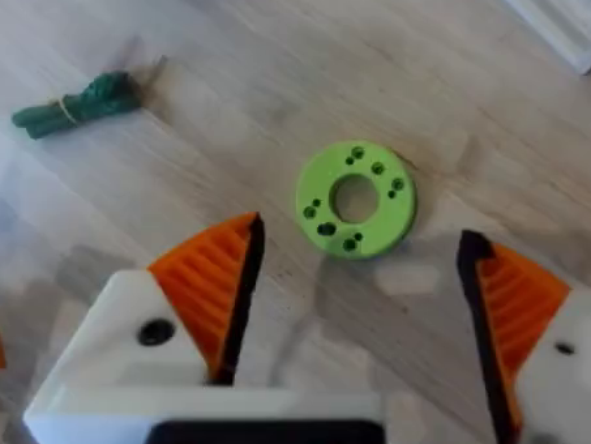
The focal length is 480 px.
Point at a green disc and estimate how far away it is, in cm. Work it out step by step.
Location: (347, 240)
Edge pixels: (296, 199), (415, 199)
Size in the image = 415 − 296 = 119 px
Real size ≈ 8.7 cm
Depth = focal length × real size ÷ size in the image = 480 × 8.7 ÷ 119 = 35.1 cm
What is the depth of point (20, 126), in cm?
38.5
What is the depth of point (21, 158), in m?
0.407
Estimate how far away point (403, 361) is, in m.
0.353
